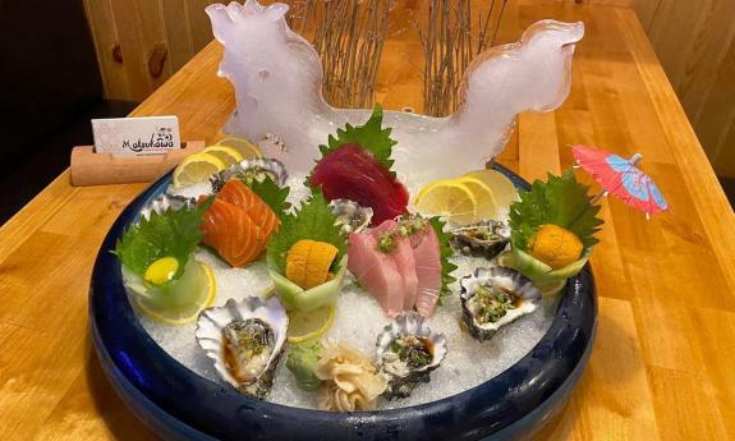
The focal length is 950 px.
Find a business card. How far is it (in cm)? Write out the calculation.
Location: (136, 136)
Endpoints: (93, 136), (178, 134)
Apparent size = sqrt((178 - 93)^2 + (136 - 134)^2) = 85 px
Real size: about 8.9 cm
Distance = focal length * real size / apparent size = 950 * 8.9 / 85 = 99.5 cm
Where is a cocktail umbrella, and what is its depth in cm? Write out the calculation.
Location: (621, 178)
Endpoints: (572, 146), (667, 208)
Apparent size = sqrt((667 - 572)^2 + (208 - 146)^2) = 113 px
Real size: about 8.5 cm
Distance = focal length * real size / apparent size = 950 * 8.5 / 113 = 71.5 cm
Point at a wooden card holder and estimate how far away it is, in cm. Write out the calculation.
Location: (124, 165)
Endpoints: (72, 171), (203, 147)
Apparent size = sqrt((203 - 72)^2 + (171 - 147)^2) = 133 px
Real size: about 14.0 cm
Distance = focal length * real size / apparent size = 950 * 14.0 / 133 = 100.0 cm
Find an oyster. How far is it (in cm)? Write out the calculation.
Location: (244, 341)
Endpoints: (237, 302), (255, 395)
Apparent size = sqrt((255 - 237)^2 + (395 - 302)^2) = 95 px
Real size: about 6.8 cm
Distance = focal length * real size / apparent size = 950 * 6.8 / 95 = 68.0 cm
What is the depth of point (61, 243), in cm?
89.9
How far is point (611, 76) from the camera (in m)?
1.321
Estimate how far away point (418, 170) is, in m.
0.886
